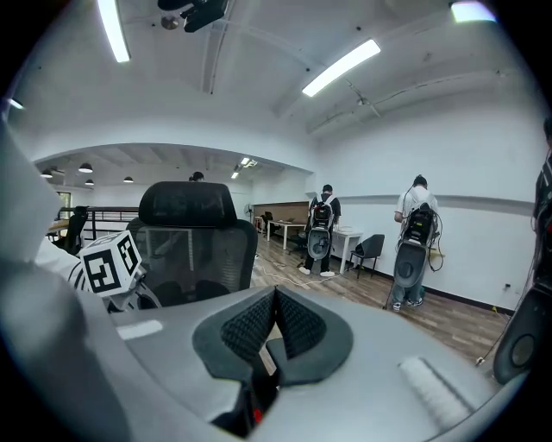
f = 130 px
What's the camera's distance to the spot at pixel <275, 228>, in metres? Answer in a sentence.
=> From the viewpoint of this photo, the spot at pixel <275, 228> is 5.000m away.
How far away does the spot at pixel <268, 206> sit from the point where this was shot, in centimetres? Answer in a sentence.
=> The range from the camera to the spot at pixel <268, 206> is 574.1cm.
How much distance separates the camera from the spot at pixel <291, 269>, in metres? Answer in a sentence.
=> Relative to the camera, the spot at pixel <291, 269> sits at a depth of 2.340m.
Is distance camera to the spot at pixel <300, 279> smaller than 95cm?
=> no
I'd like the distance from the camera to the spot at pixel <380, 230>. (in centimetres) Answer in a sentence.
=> From the lens, the spot at pixel <380, 230> is about 201.1cm away.
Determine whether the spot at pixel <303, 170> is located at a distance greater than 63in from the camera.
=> yes
